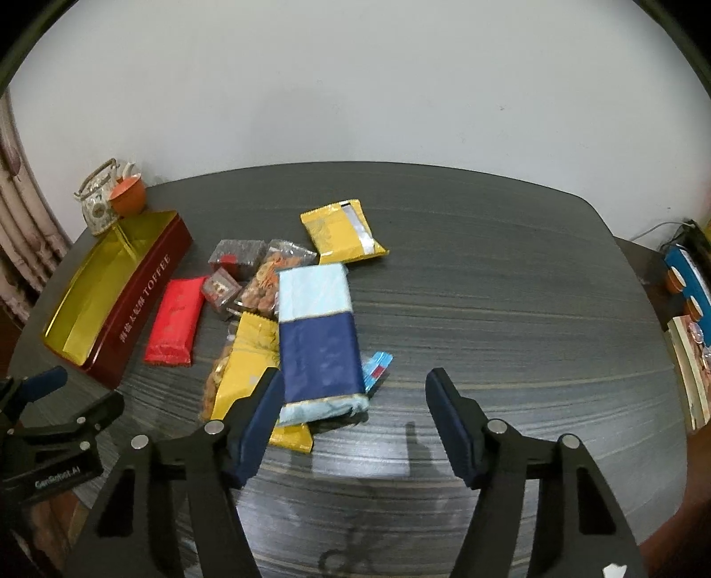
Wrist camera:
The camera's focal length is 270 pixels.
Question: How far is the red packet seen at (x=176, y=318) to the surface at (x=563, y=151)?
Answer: They're about 61.5 centimeters apart.

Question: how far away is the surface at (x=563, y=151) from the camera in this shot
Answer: Maybe 32.6 centimeters.

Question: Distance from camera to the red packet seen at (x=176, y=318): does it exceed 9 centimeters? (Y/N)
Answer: Y

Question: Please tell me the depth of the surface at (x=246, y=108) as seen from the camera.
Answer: Depth: 36.2 centimeters.

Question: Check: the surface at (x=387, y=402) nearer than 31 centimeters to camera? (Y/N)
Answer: Y

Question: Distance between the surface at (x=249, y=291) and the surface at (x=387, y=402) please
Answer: My estimate is 15.1 centimeters.

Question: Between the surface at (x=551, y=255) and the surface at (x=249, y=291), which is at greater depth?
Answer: The surface at (x=551, y=255) sits farther back.

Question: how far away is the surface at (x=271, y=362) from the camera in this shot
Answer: Approximately 18.0 centimeters.

